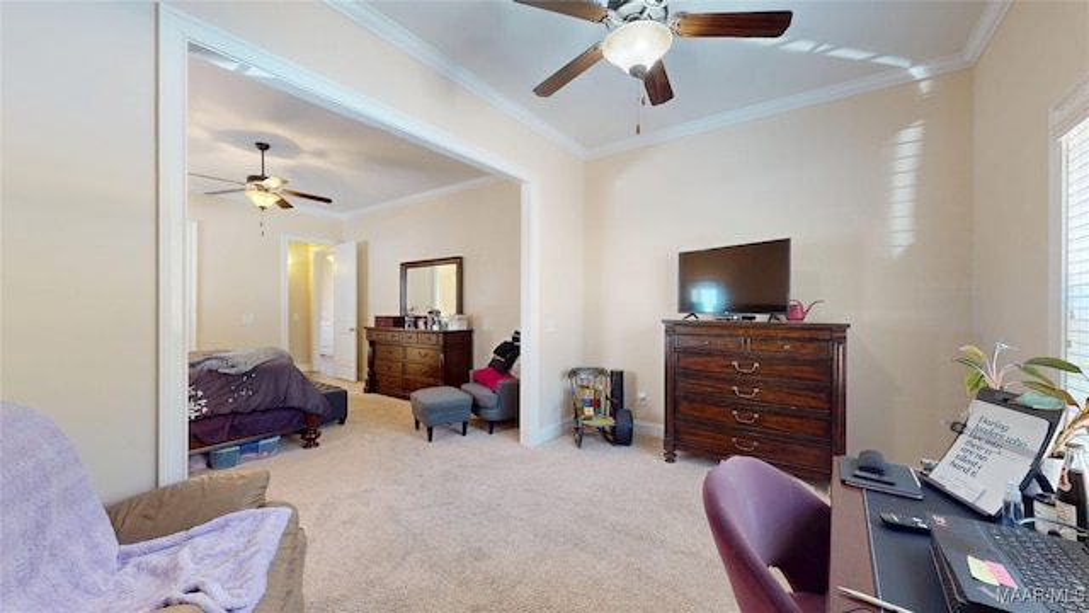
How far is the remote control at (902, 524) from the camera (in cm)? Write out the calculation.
Edges: (879, 518), (930, 526)
Physical size across the line of sight ≈ 11.3 cm
Size in pixels = √((930 − 879)² + (526 − 518)²) = 52 px
Focal length ≈ 410 px
Depth = focal length × physical size / size in pixels = 410 × 11.3 / 52 = 89.1 cm
